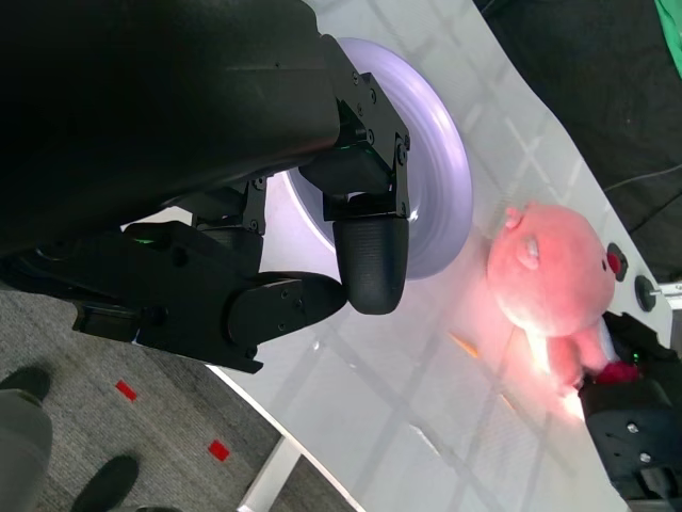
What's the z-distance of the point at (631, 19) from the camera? Around 0.774 m.
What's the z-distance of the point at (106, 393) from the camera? Around 0.811 m.
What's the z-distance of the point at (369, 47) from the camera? Around 0.340 m.
